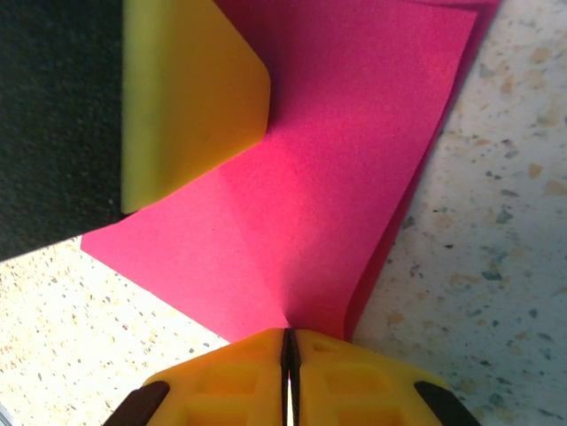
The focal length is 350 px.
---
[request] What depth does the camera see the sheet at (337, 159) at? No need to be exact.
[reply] 3 inches
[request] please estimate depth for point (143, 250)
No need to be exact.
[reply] 5 inches
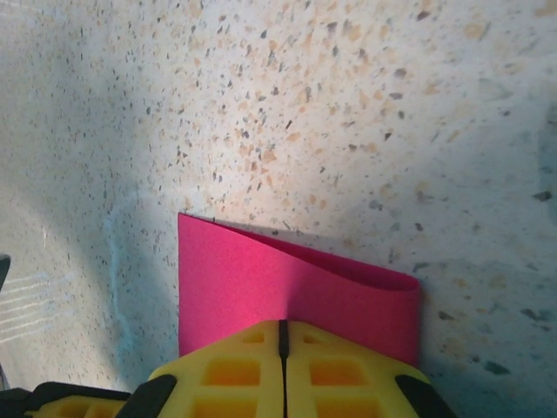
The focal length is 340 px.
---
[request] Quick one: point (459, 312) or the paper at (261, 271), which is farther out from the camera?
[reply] the paper at (261, 271)
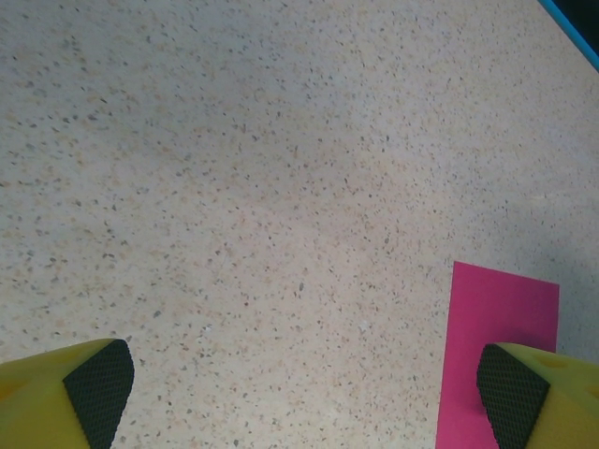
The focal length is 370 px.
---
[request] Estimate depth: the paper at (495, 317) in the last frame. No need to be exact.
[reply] 14 inches
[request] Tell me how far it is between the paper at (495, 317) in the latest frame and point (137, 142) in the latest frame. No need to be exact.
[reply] 14 inches
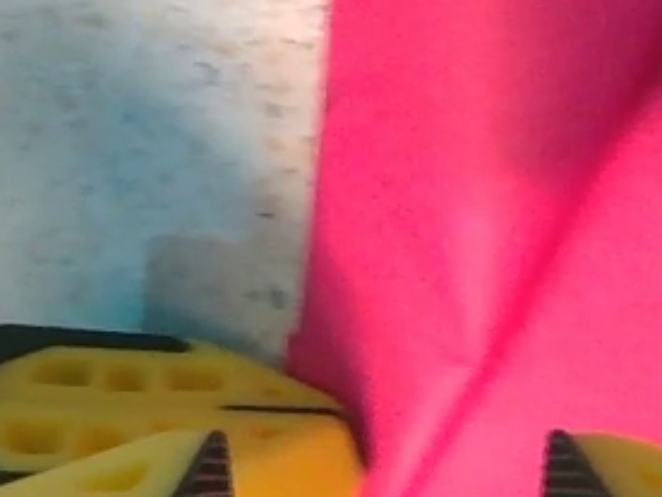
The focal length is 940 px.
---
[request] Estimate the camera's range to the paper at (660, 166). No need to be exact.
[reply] 5 inches
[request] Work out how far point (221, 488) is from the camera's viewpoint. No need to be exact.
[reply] 4 inches
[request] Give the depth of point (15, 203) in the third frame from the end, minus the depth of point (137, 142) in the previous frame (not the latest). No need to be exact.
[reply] 5 inches
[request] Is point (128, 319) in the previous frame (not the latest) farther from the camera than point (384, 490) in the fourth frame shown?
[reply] yes
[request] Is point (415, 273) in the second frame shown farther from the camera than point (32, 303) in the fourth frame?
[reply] no
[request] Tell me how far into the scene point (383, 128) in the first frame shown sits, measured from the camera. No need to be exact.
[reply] 3 inches
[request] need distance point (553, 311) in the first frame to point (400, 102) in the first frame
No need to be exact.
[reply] 2 inches
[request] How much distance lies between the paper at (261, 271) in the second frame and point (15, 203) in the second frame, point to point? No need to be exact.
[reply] 14 inches
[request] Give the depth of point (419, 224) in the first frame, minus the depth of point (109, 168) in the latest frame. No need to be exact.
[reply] -5 inches
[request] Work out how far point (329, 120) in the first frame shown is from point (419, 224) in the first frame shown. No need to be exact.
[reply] 1 inch
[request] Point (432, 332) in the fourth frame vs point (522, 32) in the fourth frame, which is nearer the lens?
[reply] point (522, 32) in the fourth frame
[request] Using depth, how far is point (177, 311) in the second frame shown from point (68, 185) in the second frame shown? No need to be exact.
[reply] 5 inches
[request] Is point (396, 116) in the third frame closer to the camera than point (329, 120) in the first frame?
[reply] no
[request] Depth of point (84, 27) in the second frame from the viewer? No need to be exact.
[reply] 7 inches
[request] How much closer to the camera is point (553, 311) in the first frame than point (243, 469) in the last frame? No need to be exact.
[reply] 3 inches
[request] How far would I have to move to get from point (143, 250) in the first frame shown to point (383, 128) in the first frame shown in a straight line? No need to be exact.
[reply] 3 inches
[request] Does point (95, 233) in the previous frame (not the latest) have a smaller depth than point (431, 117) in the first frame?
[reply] no
